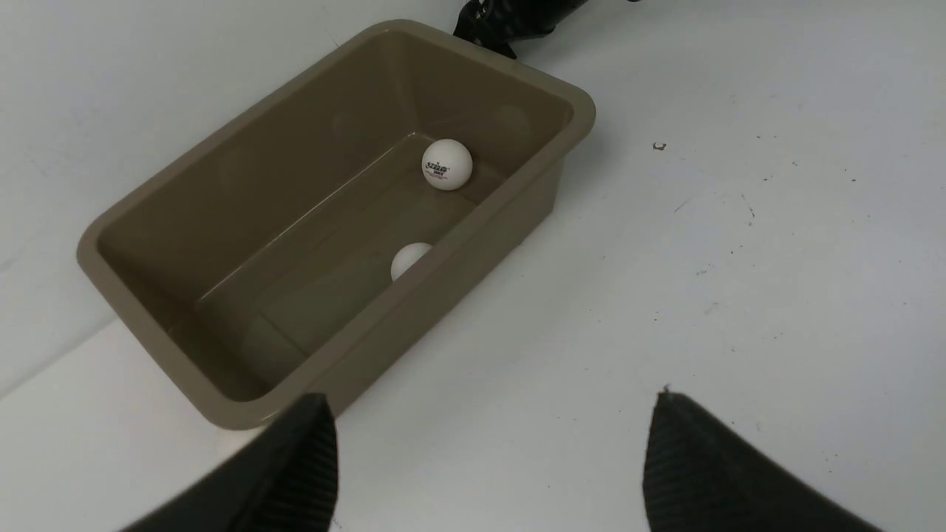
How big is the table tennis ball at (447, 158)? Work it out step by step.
True size: about 3.9 cm
Endpoints: (447, 139), (447, 190)
Size in pixels = 190 - 139 = 51 px
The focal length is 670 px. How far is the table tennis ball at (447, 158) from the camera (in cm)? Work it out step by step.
Distance = focal length * true size / size in pixels = 670 * 3.9 / 51 = 51.2 cm
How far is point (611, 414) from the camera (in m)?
0.406
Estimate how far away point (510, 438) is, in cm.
40.5
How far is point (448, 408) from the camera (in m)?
0.424
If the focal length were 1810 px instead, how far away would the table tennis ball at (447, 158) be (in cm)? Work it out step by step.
Distance = focal length * true size / size in pixels = 1810 * 3.9 / 51 = 138.4 cm
